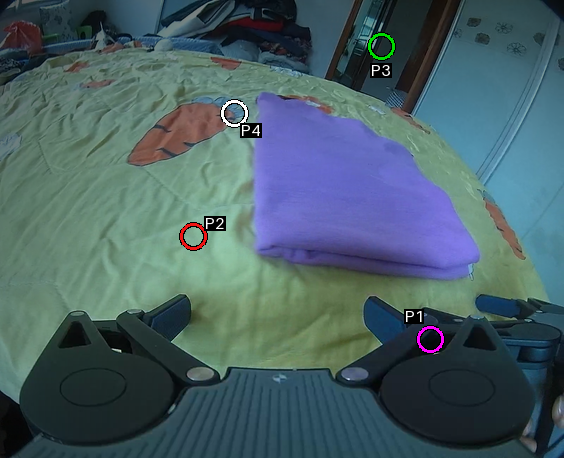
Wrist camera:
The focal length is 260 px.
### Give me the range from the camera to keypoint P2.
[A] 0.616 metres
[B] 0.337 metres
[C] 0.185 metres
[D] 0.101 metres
[C] 0.185 metres

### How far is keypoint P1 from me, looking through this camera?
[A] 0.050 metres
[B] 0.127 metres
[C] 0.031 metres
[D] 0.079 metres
[D] 0.079 metres

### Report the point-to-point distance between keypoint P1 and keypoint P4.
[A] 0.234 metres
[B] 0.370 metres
[B] 0.370 metres

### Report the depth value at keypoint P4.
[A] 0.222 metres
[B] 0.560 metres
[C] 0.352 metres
[C] 0.352 metres

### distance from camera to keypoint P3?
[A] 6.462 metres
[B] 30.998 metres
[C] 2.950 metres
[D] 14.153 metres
[C] 2.950 metres

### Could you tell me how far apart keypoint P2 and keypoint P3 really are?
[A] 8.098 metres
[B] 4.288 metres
[B] 4.288 metres

